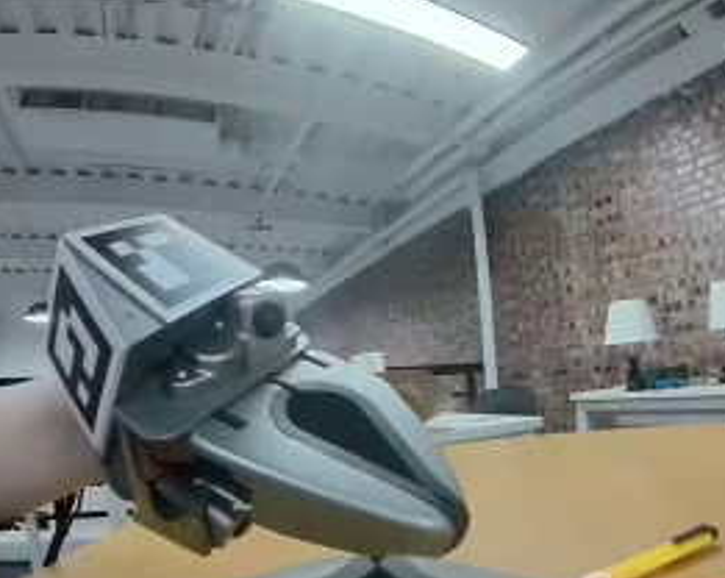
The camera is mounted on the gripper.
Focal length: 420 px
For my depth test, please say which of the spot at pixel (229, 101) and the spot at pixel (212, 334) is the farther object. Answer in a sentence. That's the spot at pixel (229, 101).
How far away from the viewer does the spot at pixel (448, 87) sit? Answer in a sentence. It's about 289 cm away.
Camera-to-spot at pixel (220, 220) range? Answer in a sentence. I'd say 452 cm.
